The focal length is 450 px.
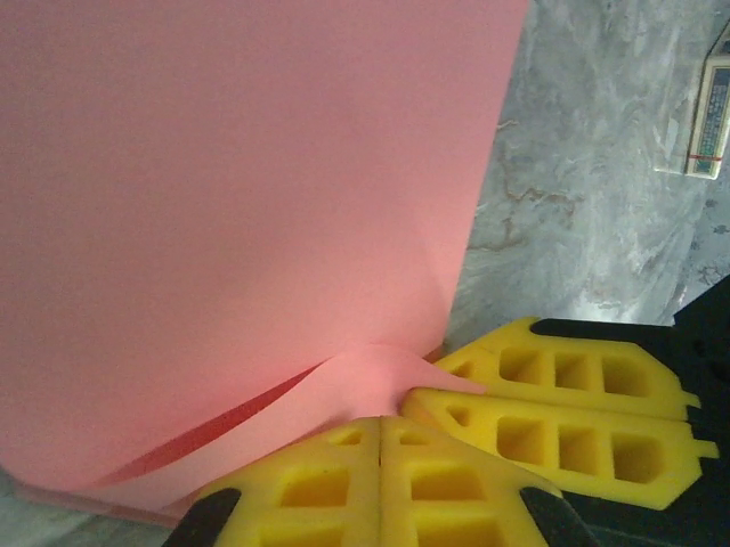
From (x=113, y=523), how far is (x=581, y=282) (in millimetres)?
206

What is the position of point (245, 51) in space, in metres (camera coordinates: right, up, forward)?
(-0.017, 0.031, 0.062)

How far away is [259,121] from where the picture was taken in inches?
2.64

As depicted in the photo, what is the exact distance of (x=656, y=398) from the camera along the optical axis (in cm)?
10.2

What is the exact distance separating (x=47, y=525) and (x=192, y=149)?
0.057 metres

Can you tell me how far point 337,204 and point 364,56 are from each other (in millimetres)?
26

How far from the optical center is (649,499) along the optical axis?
87 mm

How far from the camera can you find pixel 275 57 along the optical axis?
0.214ft

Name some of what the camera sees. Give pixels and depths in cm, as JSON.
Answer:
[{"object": "paper", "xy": [342, 393], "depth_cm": 10.0}]

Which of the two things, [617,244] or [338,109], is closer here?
[338,109]

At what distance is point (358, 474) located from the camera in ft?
0.221

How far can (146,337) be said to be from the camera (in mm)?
65

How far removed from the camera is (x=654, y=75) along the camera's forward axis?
0.643 feet

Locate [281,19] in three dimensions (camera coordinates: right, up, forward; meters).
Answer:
(-0.013, 0.037, 0.064)

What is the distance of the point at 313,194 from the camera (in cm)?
7.9

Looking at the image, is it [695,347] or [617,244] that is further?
[617,244]

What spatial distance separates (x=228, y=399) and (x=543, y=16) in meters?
0.119
